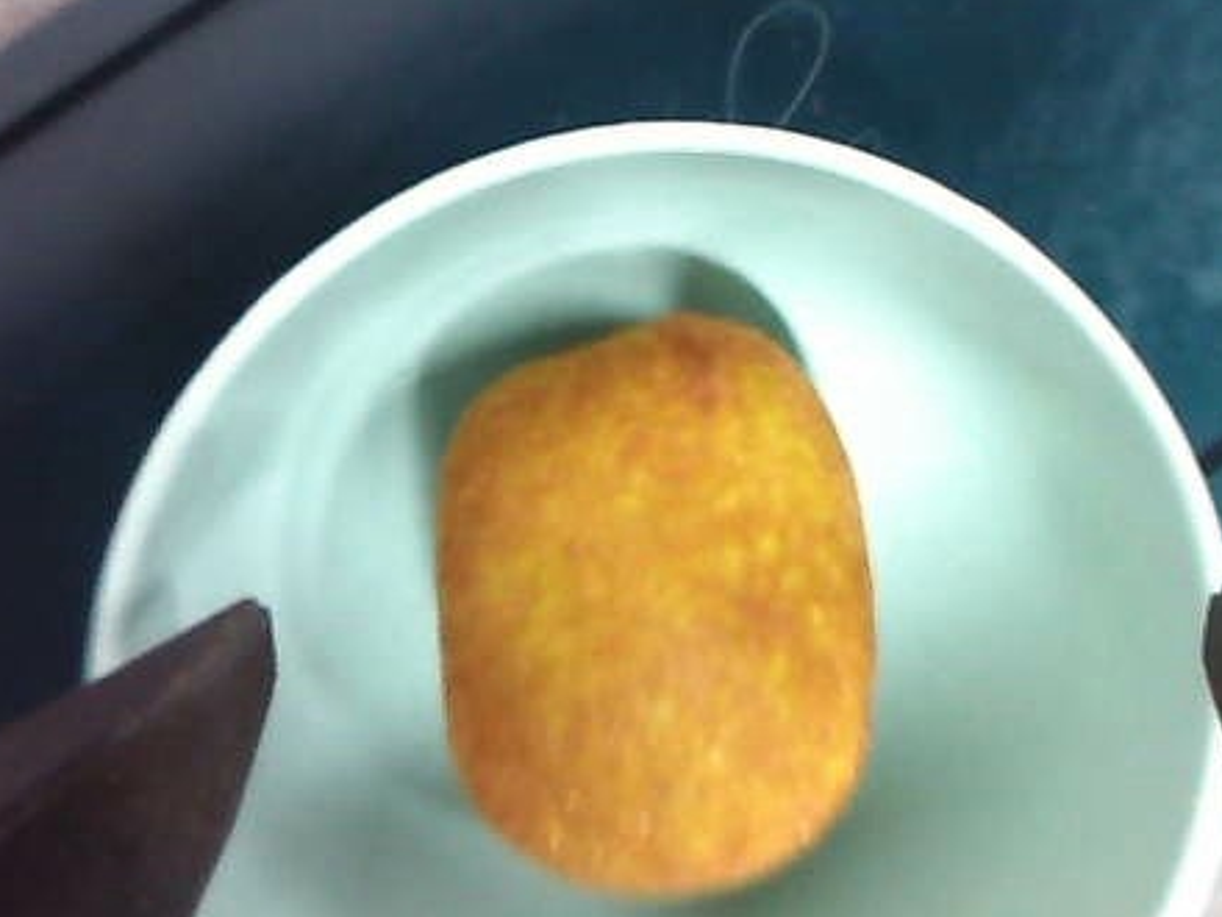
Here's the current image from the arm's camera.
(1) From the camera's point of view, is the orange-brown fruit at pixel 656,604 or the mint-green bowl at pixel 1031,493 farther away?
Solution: The mint-green bowl is the farther one.
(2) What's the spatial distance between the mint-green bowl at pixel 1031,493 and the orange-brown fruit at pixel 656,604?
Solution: Somewhere around 5.6 cm.
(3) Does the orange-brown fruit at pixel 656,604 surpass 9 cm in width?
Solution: No
